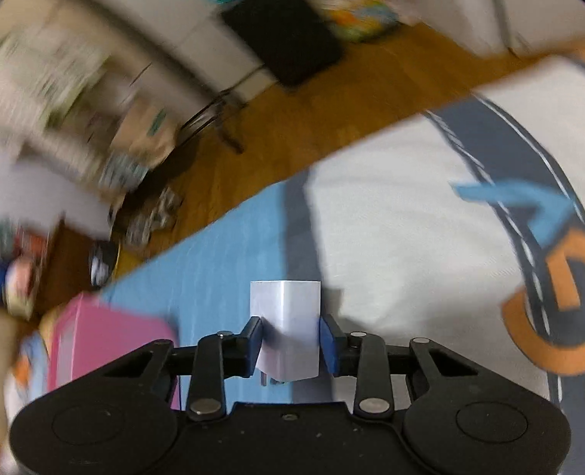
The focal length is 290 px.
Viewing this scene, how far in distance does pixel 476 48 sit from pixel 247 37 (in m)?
0.873

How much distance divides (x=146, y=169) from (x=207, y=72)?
57.5cm

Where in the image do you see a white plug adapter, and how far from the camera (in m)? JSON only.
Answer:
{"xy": [286, 326], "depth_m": 0.126}

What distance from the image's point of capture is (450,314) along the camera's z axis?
126 millimetres

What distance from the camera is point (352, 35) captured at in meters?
1.080

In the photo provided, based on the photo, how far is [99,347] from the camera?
17.6 cm

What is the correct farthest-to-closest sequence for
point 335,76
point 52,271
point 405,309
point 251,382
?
1. point 335,76
2. point 52,271
3. point 251,382
4. point 405,309

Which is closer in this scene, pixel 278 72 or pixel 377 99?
pixel 377 99

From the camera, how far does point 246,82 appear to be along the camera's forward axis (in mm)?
1292

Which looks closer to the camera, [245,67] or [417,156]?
[417,156]

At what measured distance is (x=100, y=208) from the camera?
145.9 centimetres

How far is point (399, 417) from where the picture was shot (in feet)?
0.166

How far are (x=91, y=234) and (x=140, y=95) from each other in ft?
2.415

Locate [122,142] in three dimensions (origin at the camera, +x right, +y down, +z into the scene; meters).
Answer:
(-0.782, -0.454, 1.114)

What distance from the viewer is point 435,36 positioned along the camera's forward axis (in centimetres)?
85.4

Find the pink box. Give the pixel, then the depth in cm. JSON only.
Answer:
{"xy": [101, 341], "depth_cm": 17.9}

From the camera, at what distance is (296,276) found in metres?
0.193

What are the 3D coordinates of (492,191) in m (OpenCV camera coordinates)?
(0.116, -0.029, 0.136)

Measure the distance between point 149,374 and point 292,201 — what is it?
191 millimetres
